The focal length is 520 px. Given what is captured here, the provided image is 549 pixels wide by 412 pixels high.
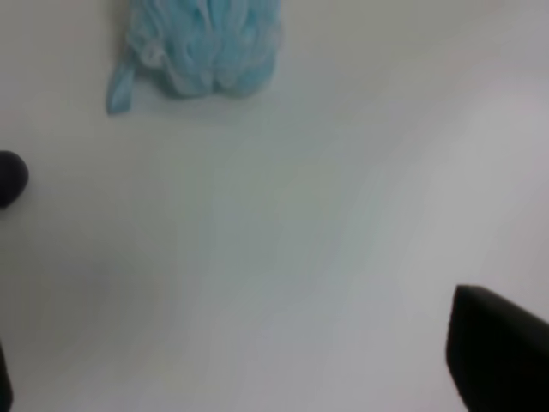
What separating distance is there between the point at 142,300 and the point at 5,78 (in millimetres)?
219

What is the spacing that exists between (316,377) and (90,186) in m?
0.220

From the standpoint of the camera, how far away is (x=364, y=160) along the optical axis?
439 millimetres

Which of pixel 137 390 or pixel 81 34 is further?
pixel 81 34

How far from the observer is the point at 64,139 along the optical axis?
0.416 meters

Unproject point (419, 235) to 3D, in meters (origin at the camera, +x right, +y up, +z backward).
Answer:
(0.111, -0.015, -0.420)

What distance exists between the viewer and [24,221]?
389 millimetres

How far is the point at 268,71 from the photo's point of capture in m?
0.420

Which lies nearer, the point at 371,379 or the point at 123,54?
the point at 371,379

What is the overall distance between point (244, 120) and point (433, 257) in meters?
0.189

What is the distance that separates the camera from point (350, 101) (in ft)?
1.506

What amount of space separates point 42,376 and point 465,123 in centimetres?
38.7

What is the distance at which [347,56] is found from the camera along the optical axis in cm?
47.7

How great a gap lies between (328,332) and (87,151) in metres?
0.232

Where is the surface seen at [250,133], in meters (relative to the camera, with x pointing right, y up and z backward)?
(-0.024, 0.069, -0.436)

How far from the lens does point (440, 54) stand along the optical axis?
19.26 inches

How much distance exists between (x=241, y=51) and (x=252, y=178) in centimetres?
9.7

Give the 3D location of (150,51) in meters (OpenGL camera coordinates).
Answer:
(-0.093, 0.120, -0.383)

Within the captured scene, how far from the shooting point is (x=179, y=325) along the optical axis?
373 millimetres

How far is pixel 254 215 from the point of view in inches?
16.13

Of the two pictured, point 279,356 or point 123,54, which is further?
point 123,54
